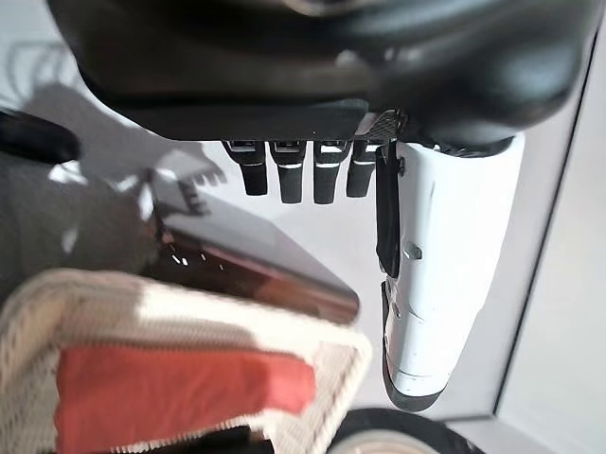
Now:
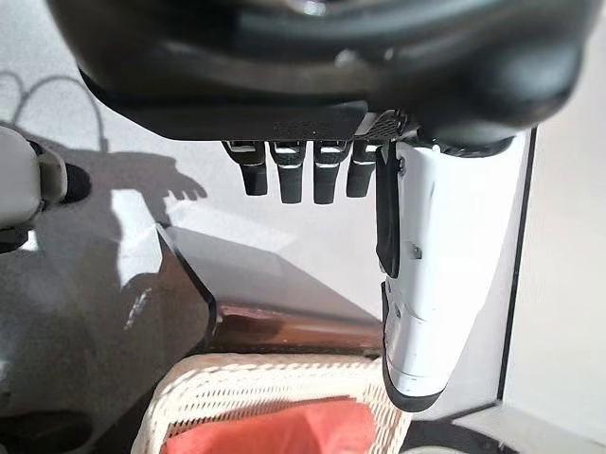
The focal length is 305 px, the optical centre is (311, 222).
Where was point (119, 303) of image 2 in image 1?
[108, 245]
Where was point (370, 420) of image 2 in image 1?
[310, 380]
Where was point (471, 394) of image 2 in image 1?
[463, 403]
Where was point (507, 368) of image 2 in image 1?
[508, 383]
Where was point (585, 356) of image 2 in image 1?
[593, 382]
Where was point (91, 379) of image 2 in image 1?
hidden
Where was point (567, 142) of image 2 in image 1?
out of view
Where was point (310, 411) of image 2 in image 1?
[243, 358]
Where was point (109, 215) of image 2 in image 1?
[107, 159]
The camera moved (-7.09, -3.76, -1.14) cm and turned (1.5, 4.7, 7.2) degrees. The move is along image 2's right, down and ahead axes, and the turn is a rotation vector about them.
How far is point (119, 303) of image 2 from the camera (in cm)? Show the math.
Match in image 1: (108, 245)
Lens distortion: small
With the camera's turn undone = (108, 245) rotated by (-1.5, -4.7, -7.2) degrees = (74, 283)
Disparity in x = 74 - 119 = -45 px
Pixels from centre = 74 - 311 = -237 px
Depth = (focal length * move right - pixels from centre * move ahead) / disparity = (305 * (-7.09) - (-237) * (-1.14)) / (-45) = (-2162.45 - 270.18) / (-45) = -2432.63 / (-45) = 54.1 cm
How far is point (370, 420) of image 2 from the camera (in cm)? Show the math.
Match in image 1: (310, 380)
Lens distortion: small
With the camera's turn undone = (310, 380) rotated by (-1.5, -4.7, -7.2) degrees = (305, 391)
Disparity in x = 305 - 370 = -65 px
Pixels from centre = 305 - 311 = -6 px
Depth = (focal length * move right - pixels from centre * move ahead) / disparity = (305 * (-7.09) - (-6) * (-1.14)) / (-65) = (-2162.45 - 6.84) / (-65) = -2169.29 / (-65) = 33.4 cm
